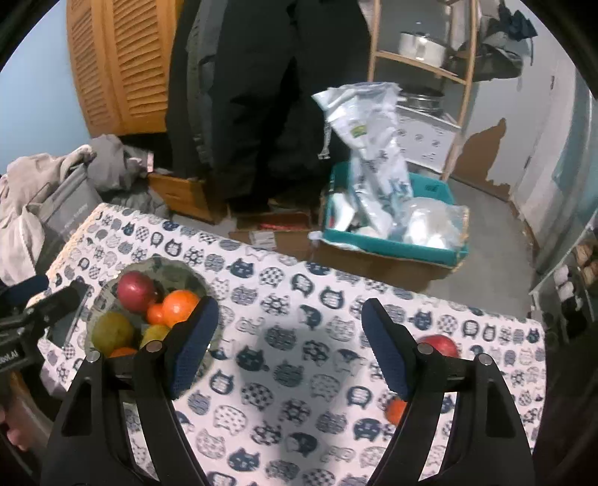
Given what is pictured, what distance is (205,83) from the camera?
40.6 cm

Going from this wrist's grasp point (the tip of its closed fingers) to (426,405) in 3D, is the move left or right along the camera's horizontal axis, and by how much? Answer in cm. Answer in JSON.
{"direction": "right", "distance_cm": 3.9}

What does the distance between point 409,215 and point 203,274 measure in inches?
17.33

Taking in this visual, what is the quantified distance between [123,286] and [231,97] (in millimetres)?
398

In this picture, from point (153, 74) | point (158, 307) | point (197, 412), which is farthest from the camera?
point (153, 74)

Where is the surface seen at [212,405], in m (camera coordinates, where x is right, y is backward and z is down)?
(-0.097, -0.225, 0.206)

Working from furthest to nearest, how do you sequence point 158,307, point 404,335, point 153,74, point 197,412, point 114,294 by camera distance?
point 153,74, point 114,294, point 158,307, point 197,412, point 404,335

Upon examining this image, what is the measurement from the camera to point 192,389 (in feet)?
0.809

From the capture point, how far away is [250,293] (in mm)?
334

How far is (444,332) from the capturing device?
0.944 ft

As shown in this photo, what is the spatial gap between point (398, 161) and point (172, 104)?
61.9 cm

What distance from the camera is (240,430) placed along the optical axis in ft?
0.665

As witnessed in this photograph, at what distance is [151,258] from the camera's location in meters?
0.379

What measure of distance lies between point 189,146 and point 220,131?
0.528 feet

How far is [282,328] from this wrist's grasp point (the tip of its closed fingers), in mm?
183

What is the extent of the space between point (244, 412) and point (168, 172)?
36.58 inches

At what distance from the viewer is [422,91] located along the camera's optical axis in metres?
0.549

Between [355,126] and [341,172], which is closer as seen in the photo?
[355,126]

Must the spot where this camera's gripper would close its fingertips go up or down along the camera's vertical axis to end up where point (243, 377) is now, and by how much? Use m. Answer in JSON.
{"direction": "down", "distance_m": 0.134}

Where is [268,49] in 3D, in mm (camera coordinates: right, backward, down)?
(-41, -347, -389)

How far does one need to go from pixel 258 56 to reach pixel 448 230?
556mm

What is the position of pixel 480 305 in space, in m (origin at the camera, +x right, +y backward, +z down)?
(0.796, -0.683, 0.266)

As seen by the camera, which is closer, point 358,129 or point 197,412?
point 197,412

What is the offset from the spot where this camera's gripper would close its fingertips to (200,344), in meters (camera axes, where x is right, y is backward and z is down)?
(-0.039, 0.042, 0.007)

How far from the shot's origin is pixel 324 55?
14.86 inches

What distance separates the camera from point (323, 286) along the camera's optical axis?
1.121 feet

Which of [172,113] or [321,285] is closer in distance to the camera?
[321,285]
